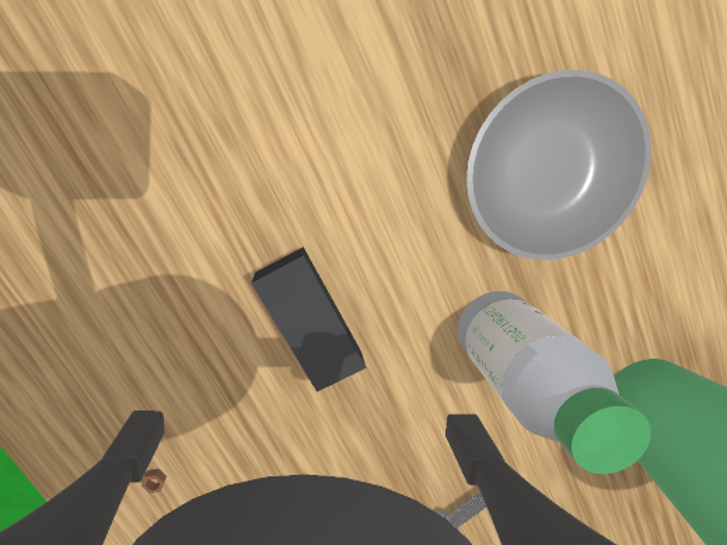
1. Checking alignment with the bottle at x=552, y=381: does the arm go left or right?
Right
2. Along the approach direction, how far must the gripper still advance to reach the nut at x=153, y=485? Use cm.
~11.7 centimeters
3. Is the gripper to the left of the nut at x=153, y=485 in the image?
No
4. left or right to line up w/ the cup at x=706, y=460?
Right
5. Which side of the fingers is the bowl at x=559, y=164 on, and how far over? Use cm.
Right 13.6 centimeters
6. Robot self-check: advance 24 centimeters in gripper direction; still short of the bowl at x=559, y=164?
No
